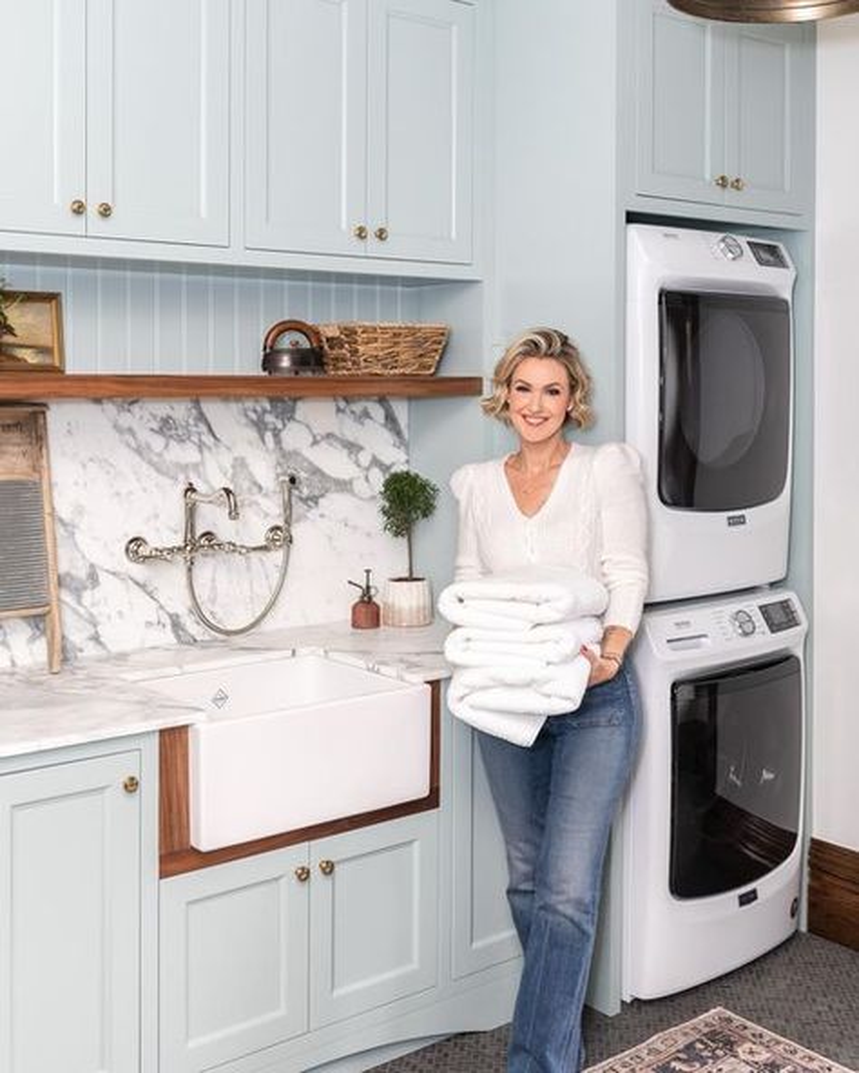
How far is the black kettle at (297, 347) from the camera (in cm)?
320.1
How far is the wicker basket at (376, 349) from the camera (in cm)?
324.8
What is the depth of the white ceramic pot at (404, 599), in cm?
349.2
